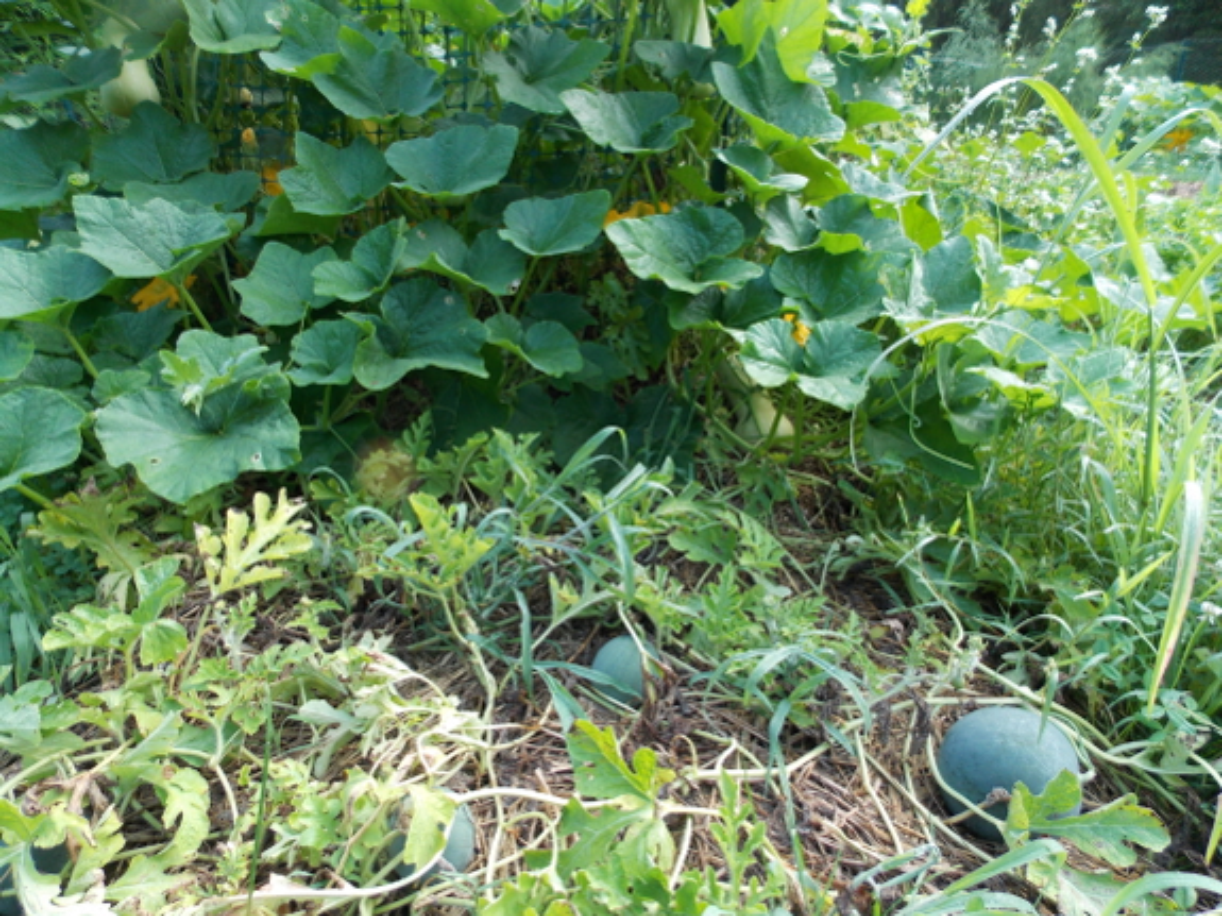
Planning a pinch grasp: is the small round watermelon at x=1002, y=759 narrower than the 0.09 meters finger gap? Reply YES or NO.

NO

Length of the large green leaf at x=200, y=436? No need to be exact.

0.3 meters

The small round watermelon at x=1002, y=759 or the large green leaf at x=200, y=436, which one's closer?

the small round watermelon

